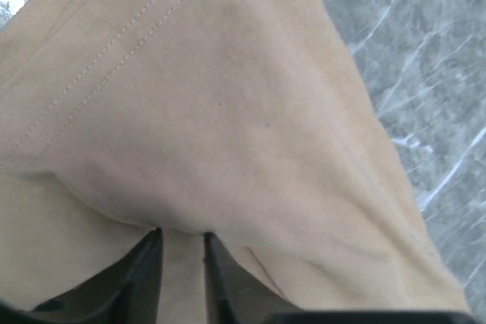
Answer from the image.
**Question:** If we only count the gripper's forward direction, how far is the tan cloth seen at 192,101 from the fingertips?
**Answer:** 4.0 cm.

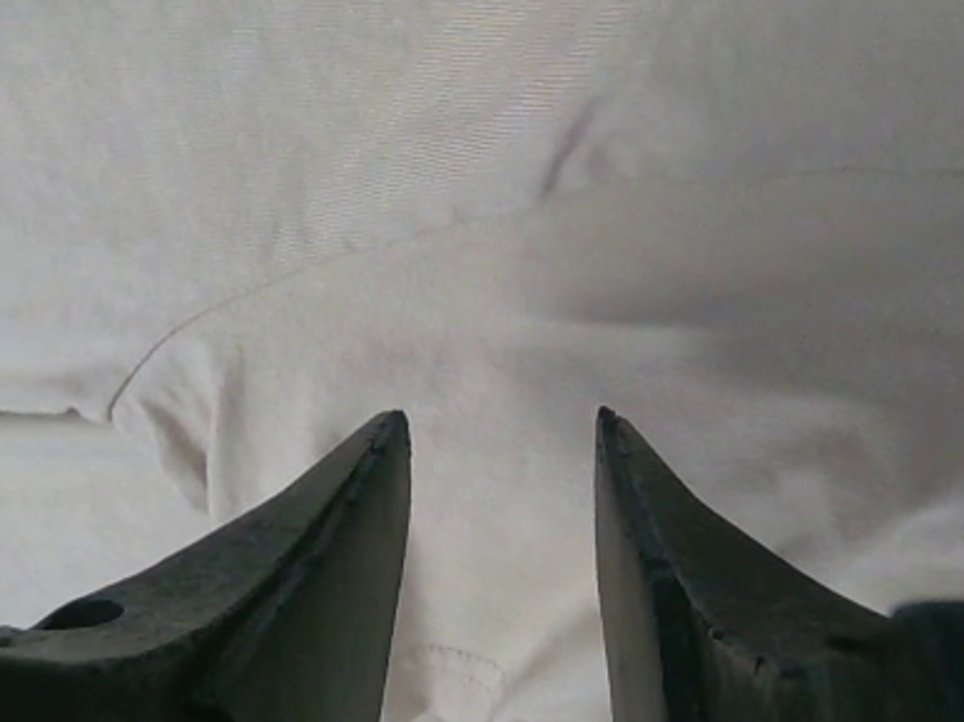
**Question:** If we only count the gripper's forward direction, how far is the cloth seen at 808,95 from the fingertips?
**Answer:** 3.1 cm.

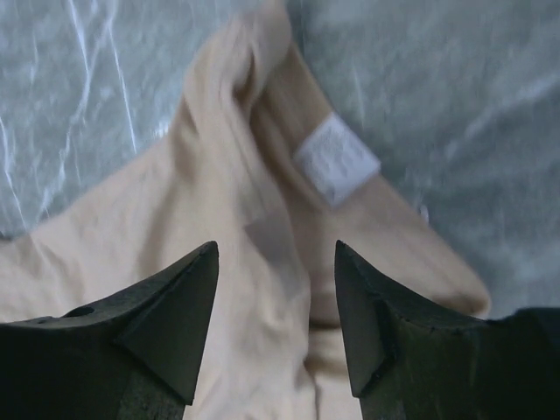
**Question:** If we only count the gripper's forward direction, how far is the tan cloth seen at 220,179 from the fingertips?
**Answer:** 3.1 cm.

